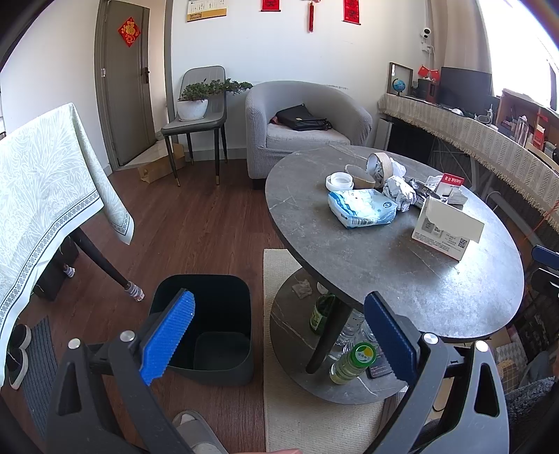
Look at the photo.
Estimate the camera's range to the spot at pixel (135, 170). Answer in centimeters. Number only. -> 167.9
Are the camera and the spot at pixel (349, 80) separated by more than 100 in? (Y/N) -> N.
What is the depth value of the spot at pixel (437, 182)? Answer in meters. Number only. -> 0.300
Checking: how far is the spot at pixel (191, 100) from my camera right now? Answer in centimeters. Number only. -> 107.6
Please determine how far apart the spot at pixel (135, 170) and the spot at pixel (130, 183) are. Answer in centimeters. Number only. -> 30.3
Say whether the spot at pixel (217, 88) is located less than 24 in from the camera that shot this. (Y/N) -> N.
